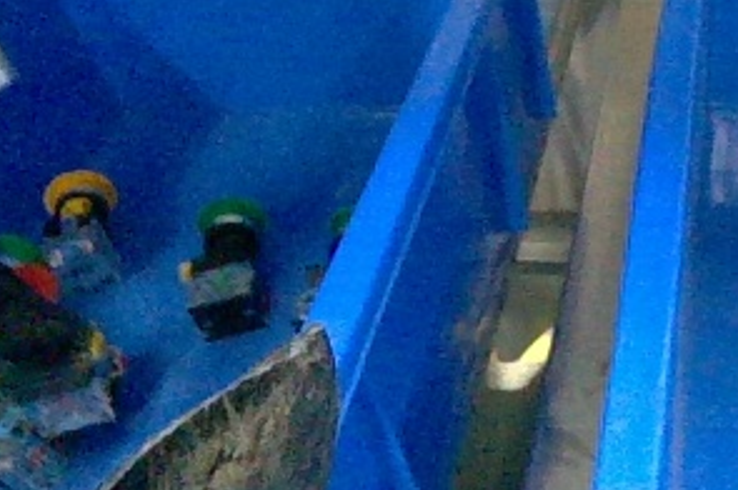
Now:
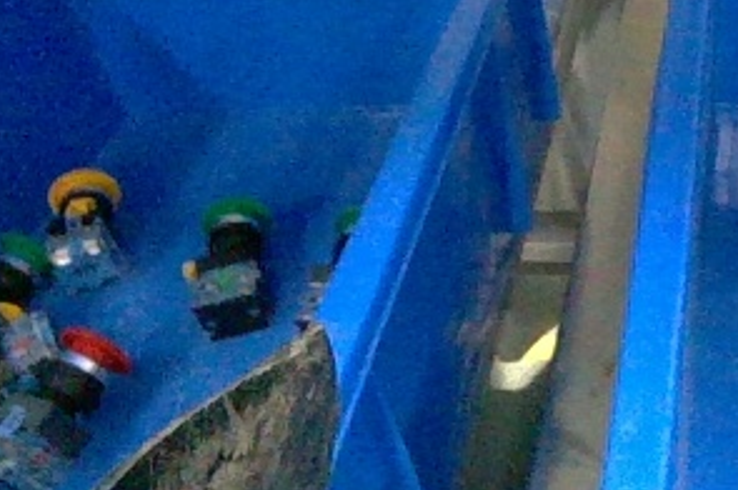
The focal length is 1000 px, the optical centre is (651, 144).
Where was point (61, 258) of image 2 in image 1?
[56, 260]
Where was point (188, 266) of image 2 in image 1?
[184, 266]
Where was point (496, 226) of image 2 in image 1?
[491, 225]
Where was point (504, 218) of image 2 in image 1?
[499, 217]
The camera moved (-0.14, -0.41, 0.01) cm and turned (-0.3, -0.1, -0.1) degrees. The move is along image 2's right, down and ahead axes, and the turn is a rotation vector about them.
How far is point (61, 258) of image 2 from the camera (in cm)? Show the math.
In image 1: (56, 260)
Lens distortion: small
Without the rotation = (56, 260) rotated by (0.3, 0.1, 0.1) degrees = (59, 254)
Parallax in y = 254 - 258 = -4 px, too small to triangulate
Depth ≈ 54.9 cm
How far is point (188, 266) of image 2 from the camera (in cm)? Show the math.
In image 1: (184, 266)
Lens distortion: small
Without the rotation = (184, 266) rotated by (0.3, 0.1, 0.1) degrees = (186, 260)
Parallax in y = 260 - 266 = -6 px, too small to triangulate
Depth ≈ 54.2 cm
